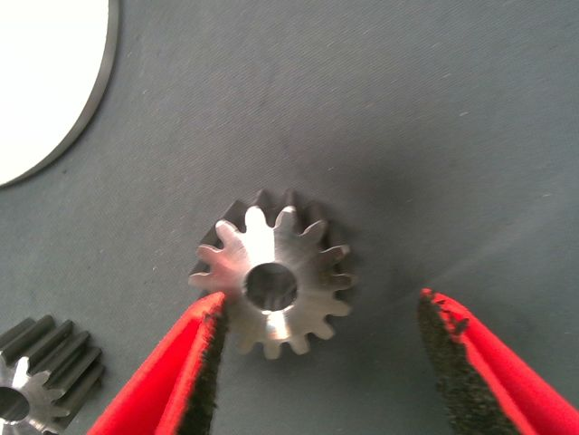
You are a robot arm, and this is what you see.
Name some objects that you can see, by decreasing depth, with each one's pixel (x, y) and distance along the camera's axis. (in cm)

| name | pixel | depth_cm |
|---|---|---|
| silver metal gear | [48, 371] | 11.9 |
| white round disc | [58, 55] | 11.0 |
| silver metal gear | [279, 285] | 11.0 |

